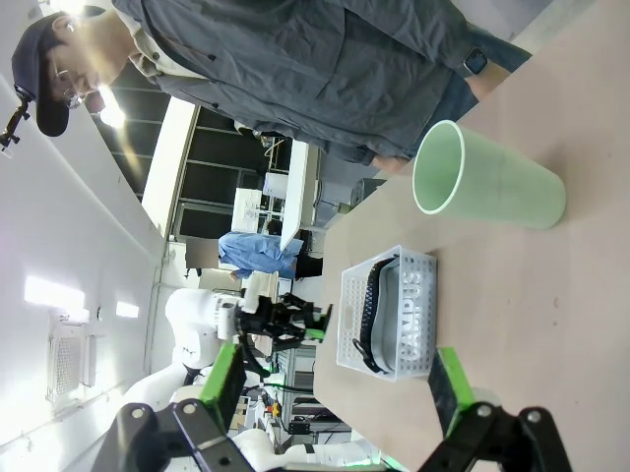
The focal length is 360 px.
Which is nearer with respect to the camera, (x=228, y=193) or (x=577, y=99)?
(x=577, y=99)

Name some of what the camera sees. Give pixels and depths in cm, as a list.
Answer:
- cup (491, 186): 27.6 cm

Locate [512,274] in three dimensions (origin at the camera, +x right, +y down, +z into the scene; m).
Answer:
(0.269, 0.036, 0.422)

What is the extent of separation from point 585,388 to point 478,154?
0.261 metres

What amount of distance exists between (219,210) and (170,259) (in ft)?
3.968

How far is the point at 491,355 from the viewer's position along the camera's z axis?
0.449 m

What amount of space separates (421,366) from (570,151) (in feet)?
1.201

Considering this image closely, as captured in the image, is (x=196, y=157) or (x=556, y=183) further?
(x=196, y=157)

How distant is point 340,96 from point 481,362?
48.9 cm

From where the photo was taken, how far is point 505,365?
0.414 metres

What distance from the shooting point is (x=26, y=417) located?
253.6 cm

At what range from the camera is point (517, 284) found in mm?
410

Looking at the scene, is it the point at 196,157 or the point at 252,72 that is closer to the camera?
the point at 252,72

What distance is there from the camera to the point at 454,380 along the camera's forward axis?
10.9 centimetres

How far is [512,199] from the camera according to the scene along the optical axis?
0.944ft

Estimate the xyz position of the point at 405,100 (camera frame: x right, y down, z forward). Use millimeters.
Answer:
(172, -262, 589)

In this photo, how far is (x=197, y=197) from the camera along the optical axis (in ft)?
17.657

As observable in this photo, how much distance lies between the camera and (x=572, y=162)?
31.0 centimetres
